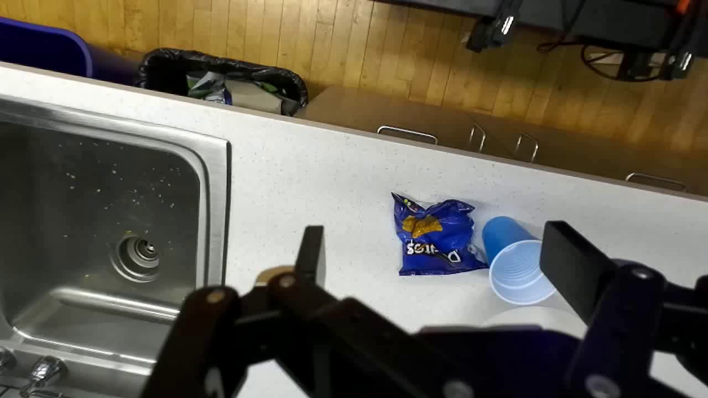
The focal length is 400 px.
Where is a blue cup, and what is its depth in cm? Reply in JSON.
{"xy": [522, 286], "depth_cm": 54.2}
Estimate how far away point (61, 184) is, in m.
0.77
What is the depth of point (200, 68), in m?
0.99
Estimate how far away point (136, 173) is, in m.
0.75
